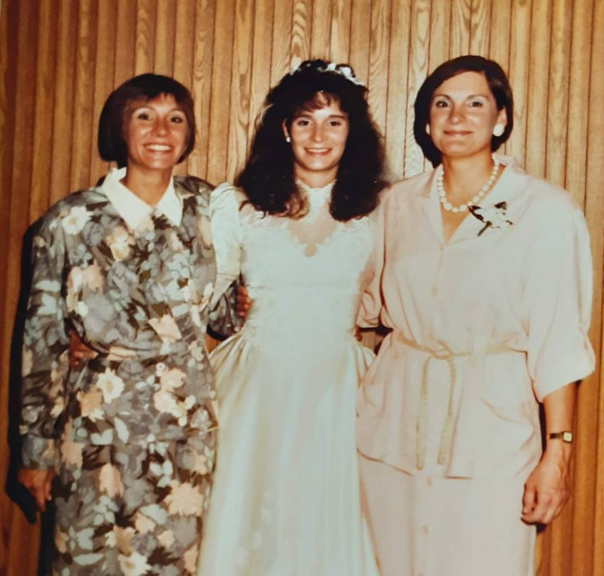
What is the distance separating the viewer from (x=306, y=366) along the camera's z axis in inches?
74.7

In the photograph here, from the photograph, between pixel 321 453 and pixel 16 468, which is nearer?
pixel 321 453

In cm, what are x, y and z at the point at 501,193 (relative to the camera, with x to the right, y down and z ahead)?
(46, -22, 185)

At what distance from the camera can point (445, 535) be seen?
1.84 m

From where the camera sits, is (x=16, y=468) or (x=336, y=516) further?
(x=16, y=468)

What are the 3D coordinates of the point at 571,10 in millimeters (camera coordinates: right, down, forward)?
(695, -712, 2082)

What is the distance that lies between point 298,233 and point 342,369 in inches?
13.4

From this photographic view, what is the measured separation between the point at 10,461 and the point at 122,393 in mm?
645

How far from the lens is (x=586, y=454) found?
209 centimetres

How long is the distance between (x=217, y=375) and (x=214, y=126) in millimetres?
673

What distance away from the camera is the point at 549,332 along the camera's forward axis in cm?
177

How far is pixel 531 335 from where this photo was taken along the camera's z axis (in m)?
1.79

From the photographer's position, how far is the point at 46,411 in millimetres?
1864

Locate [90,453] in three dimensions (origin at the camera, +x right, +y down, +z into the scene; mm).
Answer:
(-471, 369, 1804)

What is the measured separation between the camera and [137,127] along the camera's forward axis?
1907 millimetres

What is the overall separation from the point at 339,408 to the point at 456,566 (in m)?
0.44

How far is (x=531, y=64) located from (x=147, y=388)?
4.14 feet

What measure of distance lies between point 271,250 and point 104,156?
59 centimetres

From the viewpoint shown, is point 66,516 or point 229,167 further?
point 229,167

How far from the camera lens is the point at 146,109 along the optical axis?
6.30 feet

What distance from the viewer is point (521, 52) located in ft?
6.84
